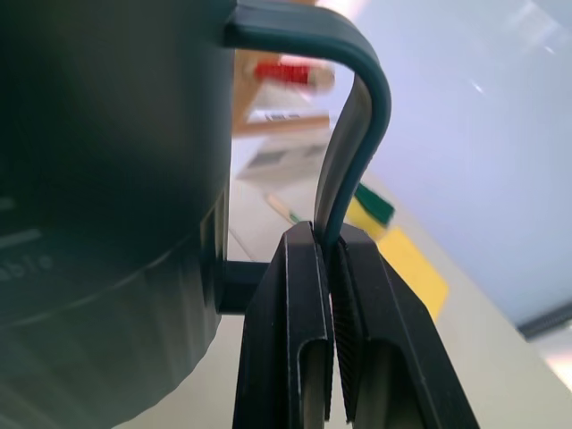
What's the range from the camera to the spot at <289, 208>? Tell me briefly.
It's about 43.4 centimeters away.
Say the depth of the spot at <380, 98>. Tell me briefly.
It's roughly 5.9 centimeters from the lens.
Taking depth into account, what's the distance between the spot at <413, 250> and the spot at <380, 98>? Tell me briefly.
That's roughly 43.4 centimeters.
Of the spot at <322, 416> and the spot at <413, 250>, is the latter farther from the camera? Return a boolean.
True
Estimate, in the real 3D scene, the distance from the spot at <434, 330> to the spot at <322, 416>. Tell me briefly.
Roughly 2.6 centimeters in a straight line.
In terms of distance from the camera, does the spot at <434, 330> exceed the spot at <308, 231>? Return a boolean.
False
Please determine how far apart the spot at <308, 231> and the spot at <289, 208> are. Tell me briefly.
It's about 35.1 centimeters.
